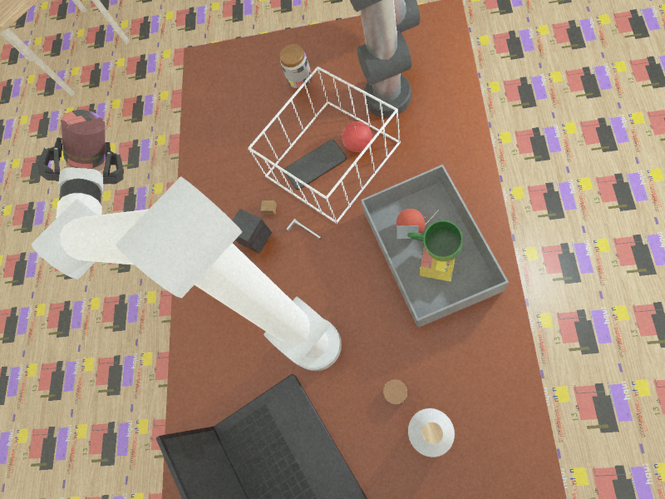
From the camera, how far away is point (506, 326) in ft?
3.404

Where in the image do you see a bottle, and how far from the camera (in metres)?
(431, 432), 0.716 metres

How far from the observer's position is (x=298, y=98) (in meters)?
1.325

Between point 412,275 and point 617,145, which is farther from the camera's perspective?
point 617,145

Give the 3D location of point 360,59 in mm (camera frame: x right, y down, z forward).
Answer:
(65, -442, 1149)

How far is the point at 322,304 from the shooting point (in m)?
1.121

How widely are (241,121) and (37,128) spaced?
5.329 ft

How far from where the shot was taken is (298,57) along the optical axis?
4.089 feet

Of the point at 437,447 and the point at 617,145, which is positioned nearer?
the point at 437,447

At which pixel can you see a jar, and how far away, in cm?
(83, 140), 87.5 cm

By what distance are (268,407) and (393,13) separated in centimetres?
86.1

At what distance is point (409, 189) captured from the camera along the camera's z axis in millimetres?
1144

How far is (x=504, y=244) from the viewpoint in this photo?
1.097 m

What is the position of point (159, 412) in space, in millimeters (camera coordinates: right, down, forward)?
(-644, 604, 1832)

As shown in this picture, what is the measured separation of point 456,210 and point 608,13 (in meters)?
1.575

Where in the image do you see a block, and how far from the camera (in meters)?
[268,207], 1.205 meters

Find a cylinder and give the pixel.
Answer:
(395, 392)

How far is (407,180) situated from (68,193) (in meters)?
0.674

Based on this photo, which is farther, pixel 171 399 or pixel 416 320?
pixel 171 399

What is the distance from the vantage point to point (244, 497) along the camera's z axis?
98.6 cm

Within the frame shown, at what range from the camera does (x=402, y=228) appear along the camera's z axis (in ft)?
3.500
